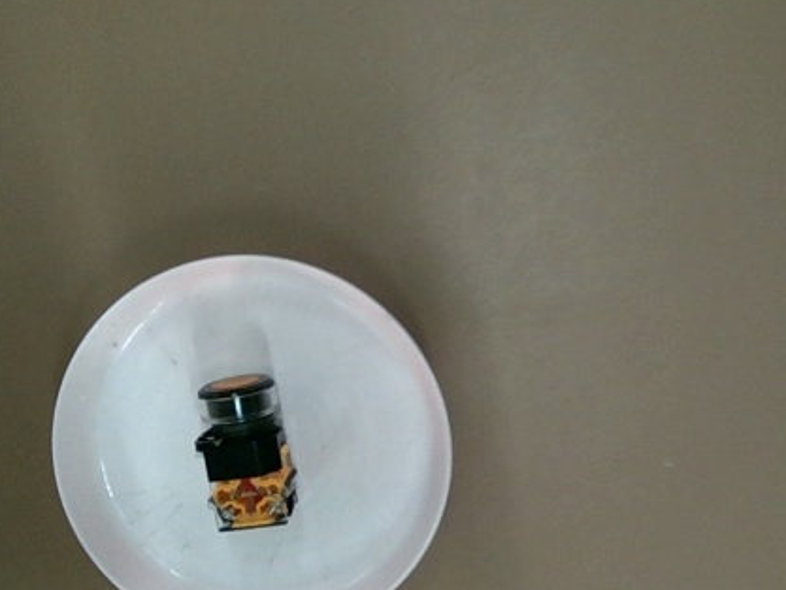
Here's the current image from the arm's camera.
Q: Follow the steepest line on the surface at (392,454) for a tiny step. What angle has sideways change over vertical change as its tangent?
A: 83 degrees
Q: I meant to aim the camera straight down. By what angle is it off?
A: 4 degrees
